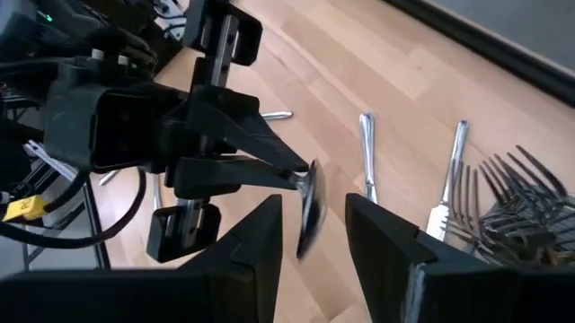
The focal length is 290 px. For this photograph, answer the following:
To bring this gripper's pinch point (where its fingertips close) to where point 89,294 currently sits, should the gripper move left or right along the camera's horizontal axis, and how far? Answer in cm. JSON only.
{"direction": "left", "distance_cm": 3.4}

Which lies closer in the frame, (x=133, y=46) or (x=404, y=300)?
(x=404, y=300)

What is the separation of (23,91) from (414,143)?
400 millimetres

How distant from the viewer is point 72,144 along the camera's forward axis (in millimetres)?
159

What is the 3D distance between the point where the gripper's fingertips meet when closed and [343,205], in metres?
0.312

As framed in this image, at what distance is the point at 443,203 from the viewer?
1.160 ft

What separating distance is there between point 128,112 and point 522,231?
0.903ft

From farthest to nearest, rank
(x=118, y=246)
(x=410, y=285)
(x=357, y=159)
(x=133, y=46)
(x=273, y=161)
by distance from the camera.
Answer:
(x=118, y=246) → (x=357, y=159) → (x=133, y=46) → (x=273, y=161) → (x=410, y=285)

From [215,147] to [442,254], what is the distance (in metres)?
0.172

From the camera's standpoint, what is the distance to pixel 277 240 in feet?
0.279

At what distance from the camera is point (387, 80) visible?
0.441 metres

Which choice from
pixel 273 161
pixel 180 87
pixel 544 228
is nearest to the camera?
pixel 273 161

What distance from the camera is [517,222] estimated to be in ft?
0.674

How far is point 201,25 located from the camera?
0.601 feet

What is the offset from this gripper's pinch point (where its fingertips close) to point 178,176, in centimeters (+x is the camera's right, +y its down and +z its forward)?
(-8.0, -0.8, 7.8)

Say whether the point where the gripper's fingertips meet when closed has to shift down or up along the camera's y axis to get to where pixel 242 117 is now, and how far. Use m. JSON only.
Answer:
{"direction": "up", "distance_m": 0.046}

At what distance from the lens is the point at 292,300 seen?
15.66 inches

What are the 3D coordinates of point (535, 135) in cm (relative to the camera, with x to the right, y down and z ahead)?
(28.8, -2.7, 33.6)

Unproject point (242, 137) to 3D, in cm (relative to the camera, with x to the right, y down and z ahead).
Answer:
(-2.7, -1.3, 17.5)

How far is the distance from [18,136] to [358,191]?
75.0 centimetres

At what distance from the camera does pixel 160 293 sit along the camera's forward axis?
34mm

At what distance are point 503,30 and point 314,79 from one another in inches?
10.62

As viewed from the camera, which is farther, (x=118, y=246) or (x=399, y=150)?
(x=118, y=246)

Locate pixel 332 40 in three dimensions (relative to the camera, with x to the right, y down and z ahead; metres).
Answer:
(0.081, -0.208, 0.512)

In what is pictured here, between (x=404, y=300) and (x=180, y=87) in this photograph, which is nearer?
(x=404, y=300)

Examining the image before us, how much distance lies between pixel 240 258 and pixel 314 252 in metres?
0.364

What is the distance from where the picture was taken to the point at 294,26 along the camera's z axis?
565 millimetres
